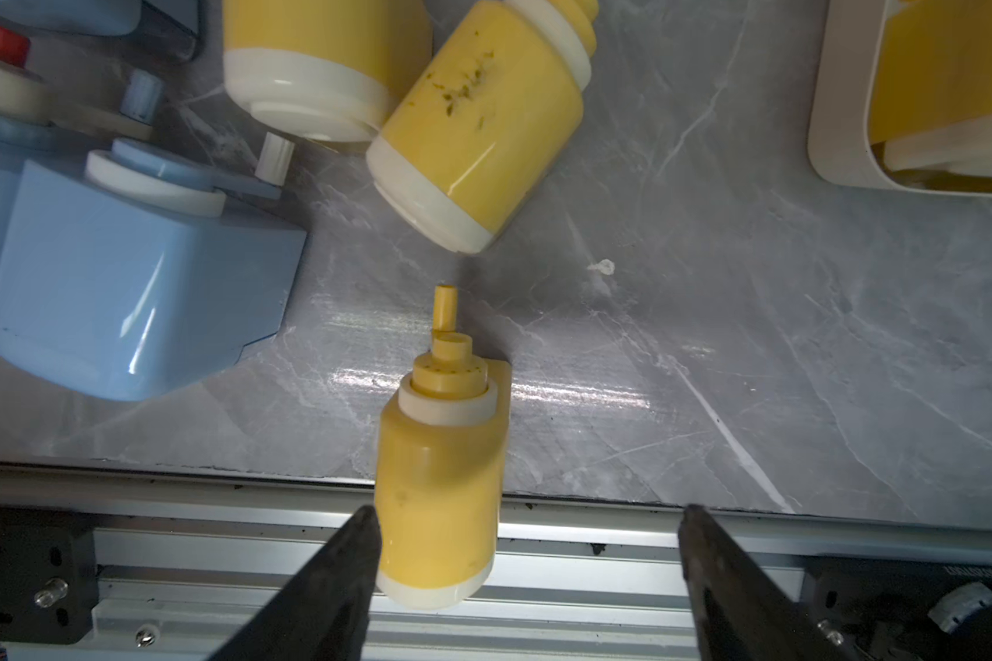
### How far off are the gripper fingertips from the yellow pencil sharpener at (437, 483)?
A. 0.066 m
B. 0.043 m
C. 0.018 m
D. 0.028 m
B

